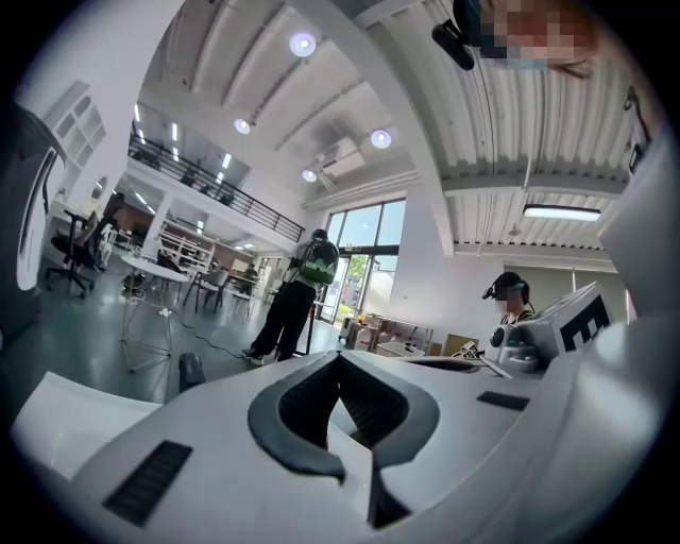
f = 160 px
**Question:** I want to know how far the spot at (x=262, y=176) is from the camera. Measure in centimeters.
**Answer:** 580.0

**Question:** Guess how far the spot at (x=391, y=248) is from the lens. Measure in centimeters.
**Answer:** 455.3

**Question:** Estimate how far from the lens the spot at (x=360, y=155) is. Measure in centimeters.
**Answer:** 434.4

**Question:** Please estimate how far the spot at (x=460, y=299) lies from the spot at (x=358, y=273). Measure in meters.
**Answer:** 2.951

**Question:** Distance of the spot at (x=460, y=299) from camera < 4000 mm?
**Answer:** yes

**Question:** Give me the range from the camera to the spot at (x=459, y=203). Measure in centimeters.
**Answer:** 200.9

